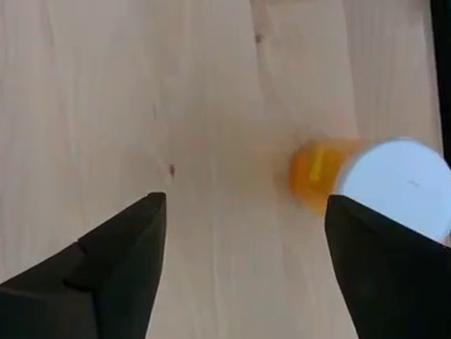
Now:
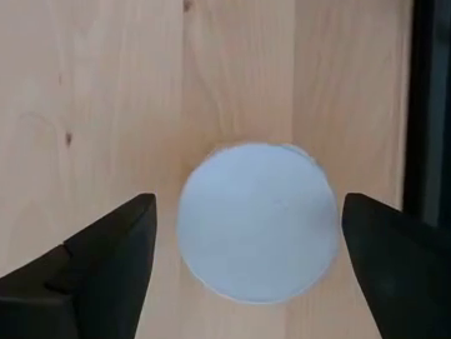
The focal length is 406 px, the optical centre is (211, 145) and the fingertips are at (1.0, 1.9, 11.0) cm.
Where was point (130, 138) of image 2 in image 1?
[225, 159]
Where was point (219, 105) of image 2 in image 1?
[296, 118]
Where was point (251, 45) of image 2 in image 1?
[315, 63]
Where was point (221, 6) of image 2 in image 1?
[286, 35]
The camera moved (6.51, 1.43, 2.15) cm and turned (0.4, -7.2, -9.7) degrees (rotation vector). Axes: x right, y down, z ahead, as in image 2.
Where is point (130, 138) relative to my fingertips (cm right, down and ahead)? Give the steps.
Match in image 1: (225, 159)
Lens distortion: small
Without the rotation = (225, 159) rotated by (-0.4, 7.2, 9.7) degrees = (273, 169)
Parallax in x = 273 - 130 = 143 px
Pixels from centre = 273 - 211 = 62 px
Depth = (focal length · move right - pixels from centre · move ahead) / parallax = (406 · 6.51 - 62 · 2.15) / 143 = (2643.06 - 133.3) / 143 = 2509.76 / 143 = 17.6 cm
Right of the camera = (x - centre x) · depth / focal length = (130 - 211) · 17.6 / 406 = -3.5 cm
Down from the camera = (y - centre y) · depth / focal length = (138 - 145) · 17.6 / 406 = -0.3 cm
From the fingertips = (right, down, depth) - fingertips = (-3.5, -0.3, 17.6) - (1.0, 1.9, 11.0) = (-4.5, -2.2, 6.6) cm
Between the fingers? no
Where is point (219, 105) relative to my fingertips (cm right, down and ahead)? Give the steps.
Match in image 1: (296, 118)
Lens distortion: small
Without the rotation = (296, 118) rotated by (-0.4, 7.2, 9.7) degrees = (354, 140)
Parallax in x = 354 - 219 = 135 px
Pixels from centre = 354 - 211 = 143 px
Depth = (focal length · move right - pixels from centre · move ahead) / parallax = (406 · 6.51 - 143 · 2.15) / 135 = (2643.06 - 307.45) / 135 = 2335.61 / 135 = 17.3 cm
Right of the camera = (x - centre x) · depth / focal length = (219 - 211) · 17.3 / 406 = 0.3 cm
Down from the camera = (y - centre y) · depth / focal length = (105 - 145) · 17.3 / 406 = -1.7 cm
From the fingertips = (right, down, depth) - fingertips = (0.3, -1.7, 17.3) - (1.0, 1.9, 11.0) = (-0.7, -3.6, 6.3) cm
Between the fingers? no
